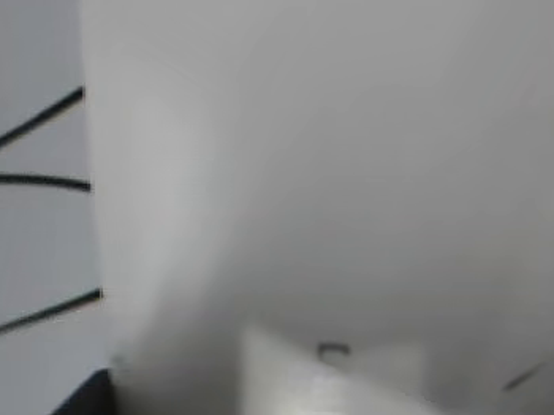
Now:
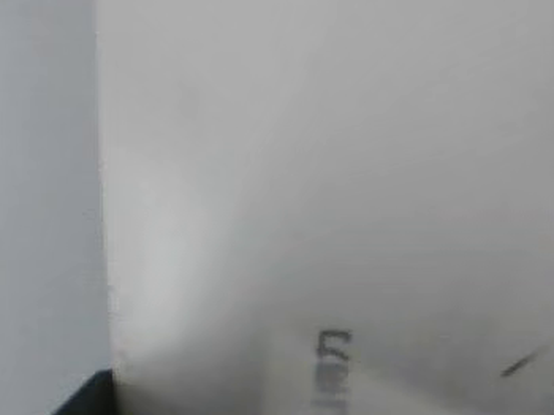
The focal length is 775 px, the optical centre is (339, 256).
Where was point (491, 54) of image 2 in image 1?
out of view
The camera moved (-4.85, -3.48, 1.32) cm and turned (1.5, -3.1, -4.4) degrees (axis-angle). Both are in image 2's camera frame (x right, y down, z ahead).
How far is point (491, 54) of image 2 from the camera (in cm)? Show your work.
In image 1: out of view, so can't triangulate
Estimated depth ≈ 9.0 cm
